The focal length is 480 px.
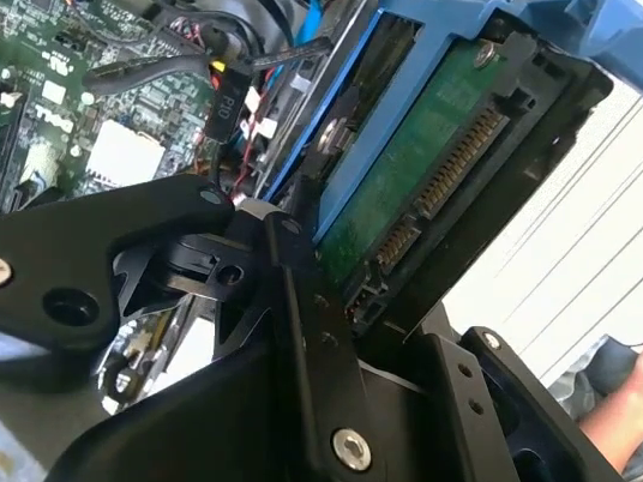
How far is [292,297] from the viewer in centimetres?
8.9

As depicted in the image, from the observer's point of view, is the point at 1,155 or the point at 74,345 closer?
the point at 74,345

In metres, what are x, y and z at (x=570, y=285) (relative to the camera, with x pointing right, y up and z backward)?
(0.220, -0.040, -0.418)

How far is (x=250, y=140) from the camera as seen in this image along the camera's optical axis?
0.953 feet

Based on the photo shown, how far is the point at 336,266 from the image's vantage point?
4.58 inches

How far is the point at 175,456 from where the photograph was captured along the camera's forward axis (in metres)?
0.060

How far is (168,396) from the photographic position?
68 mm

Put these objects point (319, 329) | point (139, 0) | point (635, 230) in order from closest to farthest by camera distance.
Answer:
point (319, 329)
point (139, 0)
point (635, 230)

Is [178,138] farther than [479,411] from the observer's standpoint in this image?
Yes

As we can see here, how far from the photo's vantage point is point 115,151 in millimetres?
337

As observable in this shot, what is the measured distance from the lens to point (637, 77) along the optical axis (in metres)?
0.076

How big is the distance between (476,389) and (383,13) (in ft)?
0.414

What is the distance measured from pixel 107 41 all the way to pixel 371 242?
280 millimetres

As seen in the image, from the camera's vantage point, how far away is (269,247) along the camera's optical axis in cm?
10.5

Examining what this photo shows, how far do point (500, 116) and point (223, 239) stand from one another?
0.201 feet

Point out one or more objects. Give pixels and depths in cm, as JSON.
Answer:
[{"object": "disk", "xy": [416, 167], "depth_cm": 10.2}]

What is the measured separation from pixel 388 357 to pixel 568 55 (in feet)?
0.238

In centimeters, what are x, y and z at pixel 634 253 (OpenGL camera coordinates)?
(26.7, -1.1, -40.3)
